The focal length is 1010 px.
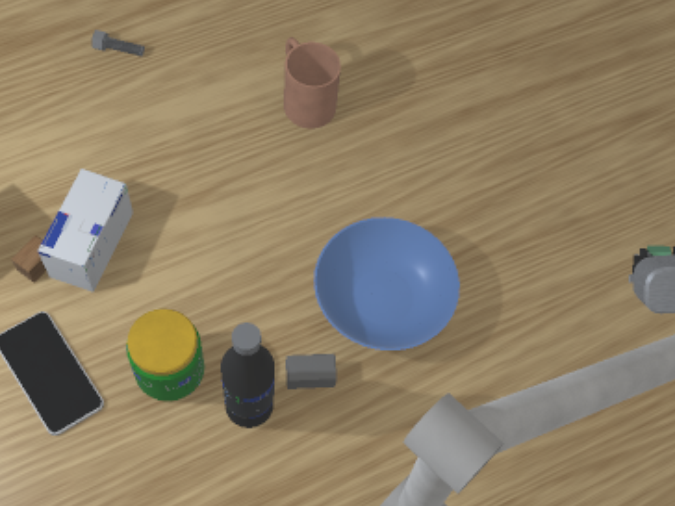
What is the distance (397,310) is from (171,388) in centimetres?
31.1

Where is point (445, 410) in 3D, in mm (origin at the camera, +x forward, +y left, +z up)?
(741, -81, -117)

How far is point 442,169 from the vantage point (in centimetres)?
142.3

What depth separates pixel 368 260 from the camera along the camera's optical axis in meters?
1.343

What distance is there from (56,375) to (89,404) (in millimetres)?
57

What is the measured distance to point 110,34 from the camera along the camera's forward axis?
1.486m

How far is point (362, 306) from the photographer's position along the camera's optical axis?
1317mm

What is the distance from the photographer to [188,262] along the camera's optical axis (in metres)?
1.333

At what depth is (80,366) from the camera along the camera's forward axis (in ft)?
4.110

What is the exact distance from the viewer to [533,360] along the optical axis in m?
1.303

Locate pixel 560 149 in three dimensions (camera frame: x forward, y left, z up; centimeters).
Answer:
(145.2, -32.3, 15.0)

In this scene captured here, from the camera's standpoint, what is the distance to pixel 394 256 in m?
1.346

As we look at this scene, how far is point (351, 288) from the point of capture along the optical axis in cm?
132.7

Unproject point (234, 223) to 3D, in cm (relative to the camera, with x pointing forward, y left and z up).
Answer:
(136.3, 13.7, 3.9)

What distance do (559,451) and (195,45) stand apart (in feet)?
2.523
